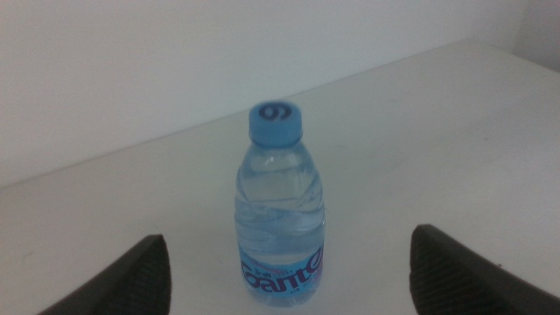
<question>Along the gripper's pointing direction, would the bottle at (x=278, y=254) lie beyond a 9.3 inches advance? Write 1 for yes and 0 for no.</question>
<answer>0</answer>
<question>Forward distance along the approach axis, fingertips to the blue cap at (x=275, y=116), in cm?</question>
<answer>10.3 centimeters along the approach axis.</answer>
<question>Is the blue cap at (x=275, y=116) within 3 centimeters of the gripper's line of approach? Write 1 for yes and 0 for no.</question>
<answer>1</answer>
